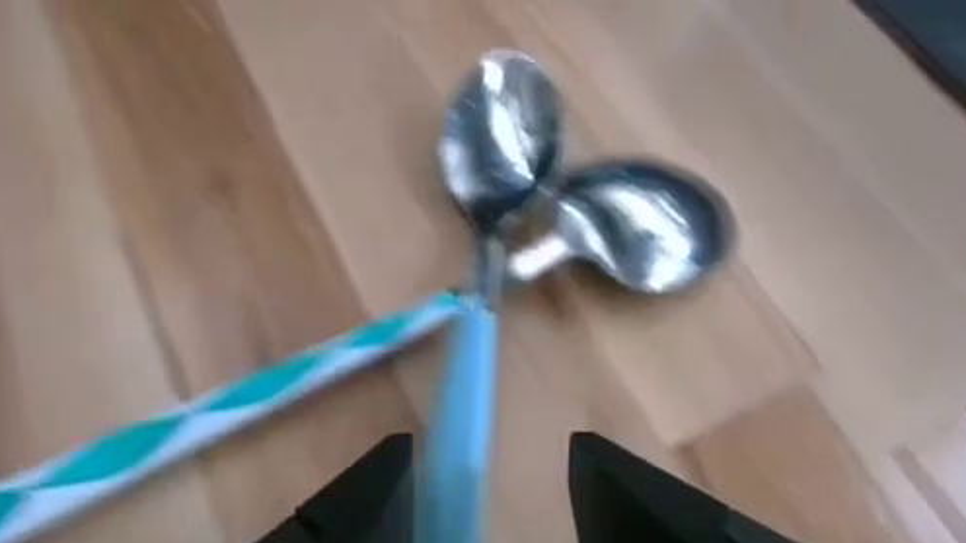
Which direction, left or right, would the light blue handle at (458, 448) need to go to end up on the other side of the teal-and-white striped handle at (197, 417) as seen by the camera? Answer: left
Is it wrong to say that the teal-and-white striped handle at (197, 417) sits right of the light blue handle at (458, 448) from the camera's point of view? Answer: yes
